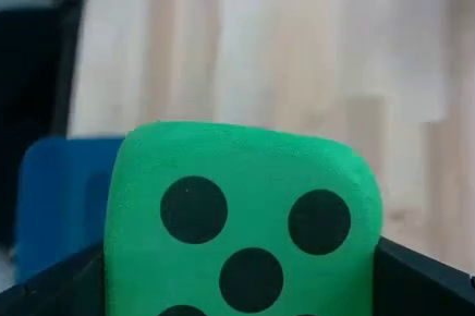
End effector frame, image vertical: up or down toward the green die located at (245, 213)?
Up.
